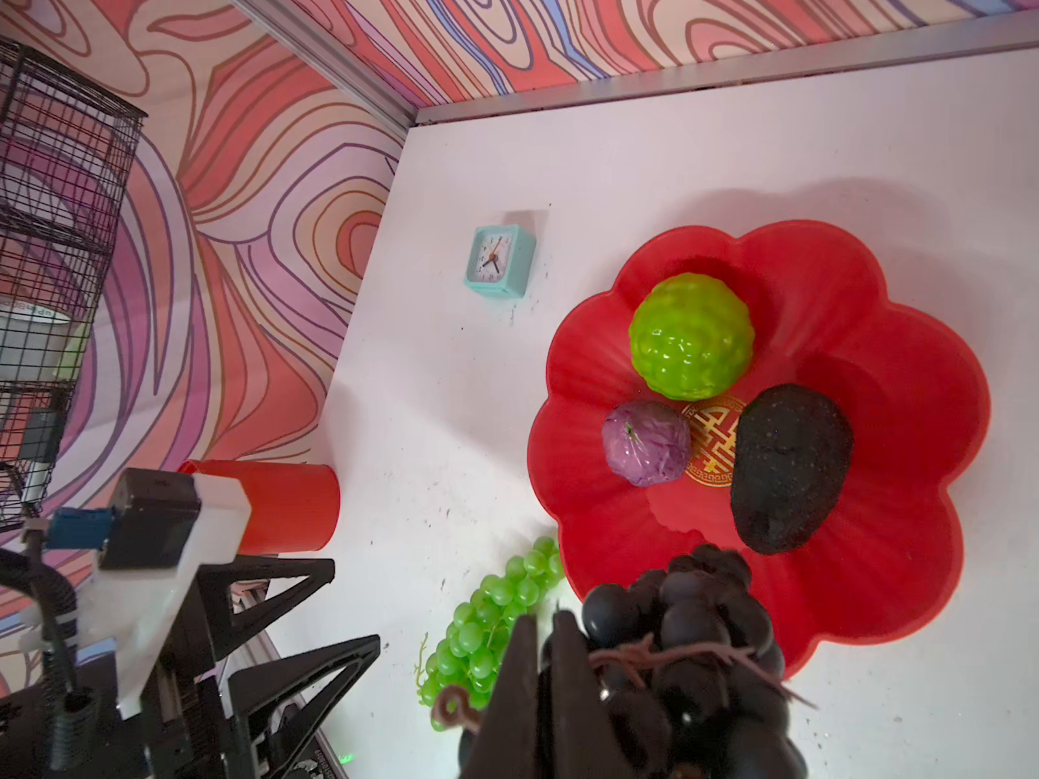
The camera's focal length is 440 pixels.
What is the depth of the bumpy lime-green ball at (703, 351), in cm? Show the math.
True size: about 7.4 cm
Edge pixels: (647, 296), (734, 382)
Size in pixels = sqrt((734 - 647)^2 + (382 - 296)^2) = 122 px
Distance = focal length * true size / size in pixels = 440 * 7.4 / 122 = 26.7 cm
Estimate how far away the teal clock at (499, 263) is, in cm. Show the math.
True size: about 6.9 cm
Edge pixels: (492, 296), (508, 225)
Size in pixels = sqrt((508 - 492)^2 + (296 - 225)^2) = 73 px
Distance = focal length * true size / size in pixels = 440 * 6.9 / 73 = 41.6 cm
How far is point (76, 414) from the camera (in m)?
0.49
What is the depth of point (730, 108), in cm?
35.5
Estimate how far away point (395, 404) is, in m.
0.53
